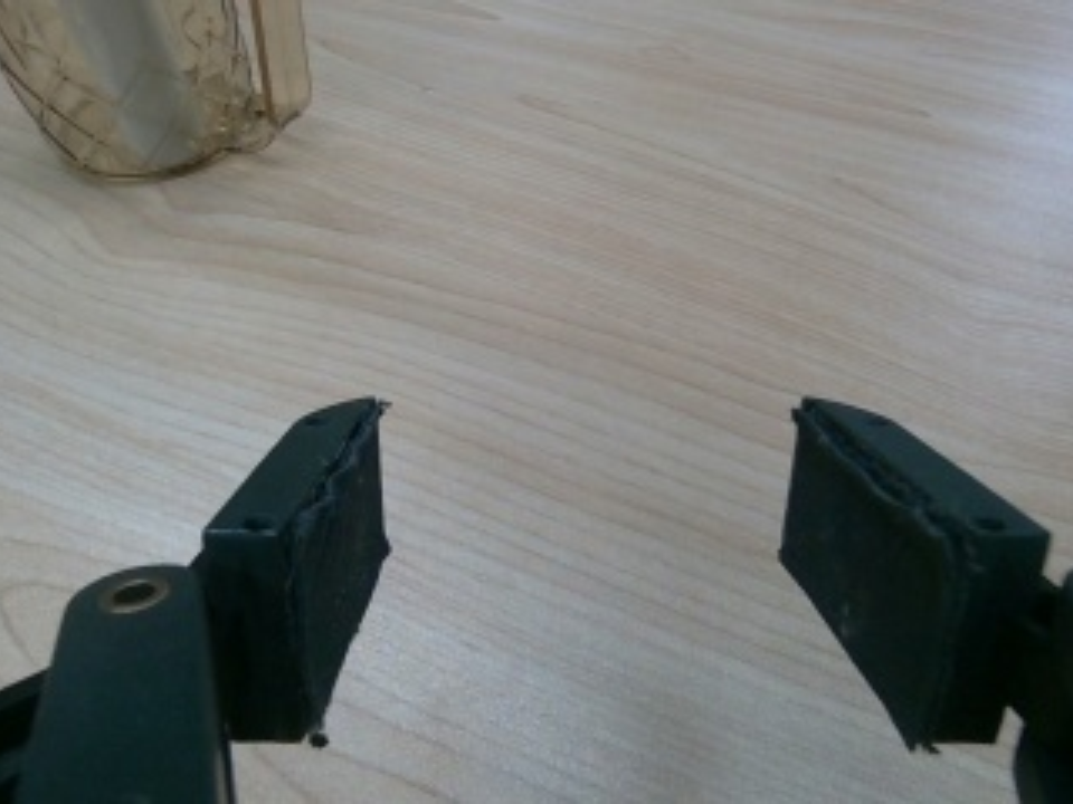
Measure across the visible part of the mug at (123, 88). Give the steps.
Actual size ~ 8.7 cm
Opposite edges: (11, 88), (310, 88)
Size in pixels = 310 - 11 = 299 px
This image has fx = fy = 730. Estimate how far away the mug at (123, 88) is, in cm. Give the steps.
Distance = focal length * actual size / size in pixels = 730 * 8.7 / 299 = 21.2 cm
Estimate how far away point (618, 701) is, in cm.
14.2
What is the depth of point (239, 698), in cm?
7.1
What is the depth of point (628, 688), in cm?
14.3
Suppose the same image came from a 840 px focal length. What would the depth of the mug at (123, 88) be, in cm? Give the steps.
Distance = focal length * actual size / size in pixels = 840 * 8.7 / 299 = 24.4 cm
